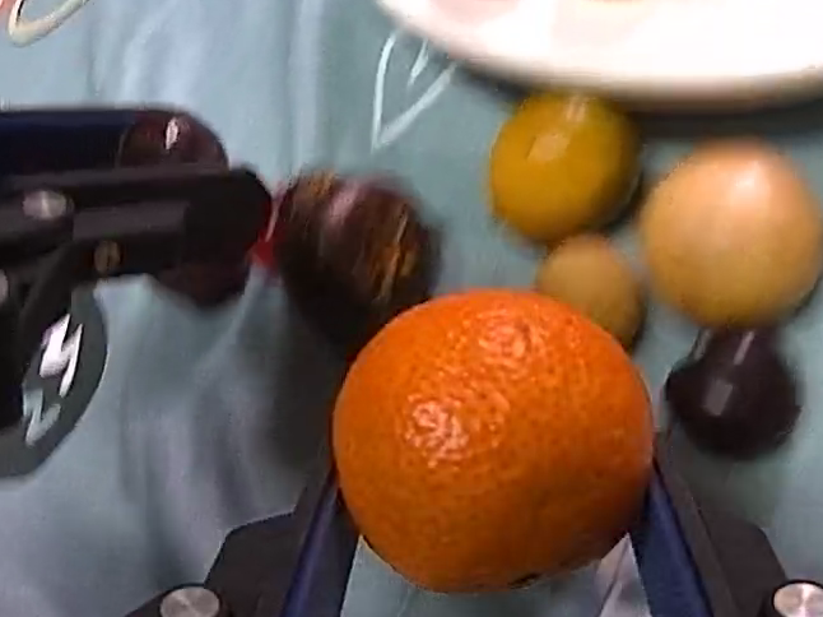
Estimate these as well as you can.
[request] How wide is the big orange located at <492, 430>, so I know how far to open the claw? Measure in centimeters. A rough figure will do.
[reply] about 4 cm
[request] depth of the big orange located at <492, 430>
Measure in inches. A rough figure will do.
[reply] about 4 in
